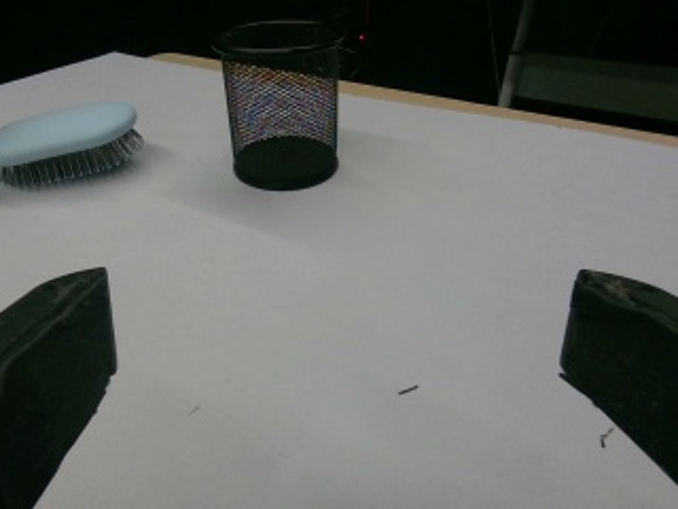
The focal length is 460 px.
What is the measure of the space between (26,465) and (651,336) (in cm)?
9.2

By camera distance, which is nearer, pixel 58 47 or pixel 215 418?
pixel 215 418

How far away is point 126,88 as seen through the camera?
0.51m

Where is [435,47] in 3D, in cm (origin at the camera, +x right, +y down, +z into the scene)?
(35.3, -76.7, 174.1)

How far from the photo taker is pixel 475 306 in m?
0.25

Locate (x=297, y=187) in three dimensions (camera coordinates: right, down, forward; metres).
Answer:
(-0.031, -0.049, 0.336)

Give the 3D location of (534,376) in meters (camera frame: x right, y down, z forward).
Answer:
(0.086, 0.054, 0.212)

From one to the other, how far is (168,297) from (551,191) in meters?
0.27

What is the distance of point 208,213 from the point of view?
0.31 metres

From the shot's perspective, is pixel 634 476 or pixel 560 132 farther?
pixel 560 132

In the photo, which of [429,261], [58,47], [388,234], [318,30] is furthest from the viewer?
[58,47]

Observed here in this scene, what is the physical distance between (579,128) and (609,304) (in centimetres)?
45.8

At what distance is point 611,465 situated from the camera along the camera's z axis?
181 mm

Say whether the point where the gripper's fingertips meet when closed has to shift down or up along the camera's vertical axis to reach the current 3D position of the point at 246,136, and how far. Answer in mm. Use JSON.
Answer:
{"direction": "up", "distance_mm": 88}

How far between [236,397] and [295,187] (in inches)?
7.03

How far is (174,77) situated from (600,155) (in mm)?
459

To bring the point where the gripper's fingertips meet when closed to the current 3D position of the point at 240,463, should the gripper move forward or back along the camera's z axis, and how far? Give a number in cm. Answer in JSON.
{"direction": "forward", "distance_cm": 6.1}

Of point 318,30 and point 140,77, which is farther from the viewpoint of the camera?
point 140,77

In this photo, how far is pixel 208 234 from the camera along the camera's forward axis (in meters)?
0.29

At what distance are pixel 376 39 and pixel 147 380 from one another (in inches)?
74.04

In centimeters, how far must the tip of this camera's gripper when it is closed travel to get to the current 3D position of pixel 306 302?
13.4

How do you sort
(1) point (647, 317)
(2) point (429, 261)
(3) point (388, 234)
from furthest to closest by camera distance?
(3) point (388, 234), (2) point (429, 261), (1) point (647, 317)

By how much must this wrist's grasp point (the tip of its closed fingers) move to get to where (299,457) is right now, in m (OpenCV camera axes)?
(-0.013, 0.072, 0.064)

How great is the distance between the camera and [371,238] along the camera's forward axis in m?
0.29

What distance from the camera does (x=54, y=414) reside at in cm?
6.3

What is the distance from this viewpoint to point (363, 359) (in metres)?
0.22

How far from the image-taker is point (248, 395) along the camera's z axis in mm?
197
